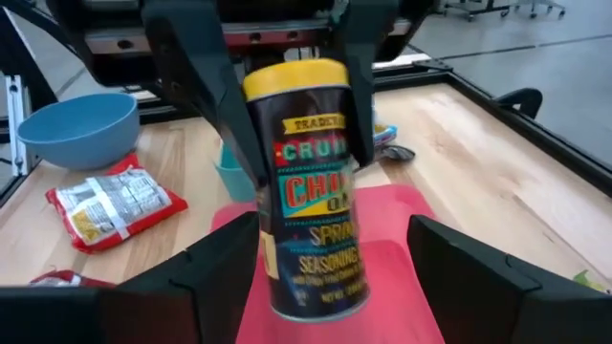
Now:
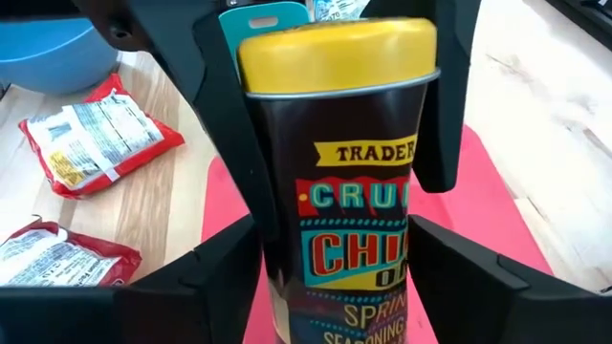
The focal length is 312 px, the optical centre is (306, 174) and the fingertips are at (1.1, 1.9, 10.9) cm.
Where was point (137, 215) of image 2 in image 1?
[142, 267]
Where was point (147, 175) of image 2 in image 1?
[153, 235]
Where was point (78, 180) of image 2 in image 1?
[95, 236]
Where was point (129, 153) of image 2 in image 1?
[141, 215]
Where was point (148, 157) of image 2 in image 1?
[156, 219]
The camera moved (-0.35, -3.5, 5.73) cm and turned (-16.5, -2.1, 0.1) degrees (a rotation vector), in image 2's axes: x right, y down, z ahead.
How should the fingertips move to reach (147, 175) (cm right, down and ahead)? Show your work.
In image 1: (153, 235)
Lens distortion: small
Without the rotation = (153, 235) rotated by (16.5, 2.1, -0.1) degrees = (169, 144)
Shift in y = 144 - 175 = -31 px
Pixels from centre = 144 - 174 = -30 px
Depth = (focal length × move down - pixels from centre × move ahead) / shift = (312 × (-3.5) - (-30) × 5.73) / (-31) = (-1092 - (-171.9)) / (-31) = -920.1 / (-31) = 29.7 cm
Right of the camera = (x - centre x) × depth / focal length = (147 - 306) × 29.7 / 312 = -15.1 cm
Down from the camera = (y - centre y) × depth / focal length = (175 - 174) × 29.7 / 312 = 0.1 cm
From the fingertips = (right, down, depth) - fingertips = (-15.1, 0.1, 29.7) - (1.1, 1.9, 10.9) = (-16.2, -1.8, 18.8) cm
If I closed now, would that point be between the fingertips? no
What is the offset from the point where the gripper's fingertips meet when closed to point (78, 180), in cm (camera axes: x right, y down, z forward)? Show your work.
In image 1: (95, 236)
Lens distortion: small
Without the rotation = (95, 236) rotated by (16.5, 2.1, -0.1) degrees = (114, 145)
Shift in x = 114 - 78 = 36 px
Pixels from centre = 114 - 306 = -192 px
Depth = (focal length × move right - pixels from centre × move ahead) / shift = (312 × (-0.35) - (-192) × 5.73) / 36 = (-109.2 - (-1100.16)) / 36 = 990.96 / 36 = 27.5 cm
Right of the camera = (x - centre x) × depth / focal length = (78 - 306) × 27.5 / 312 = -20.1 cm
Down from the camera = (y - centre y) × depth / focal length = (180 - 174) × 27.5 / 312 = 0.5 cm
From the fingertips = (right, down, depth) - fingertips = (-20.1, 0.5, 27.5) - (1.1, 1.9, 10.9) = (-21.2, -1.4, 16.6) cm
If I closed now, would that point be between the fingertips? no
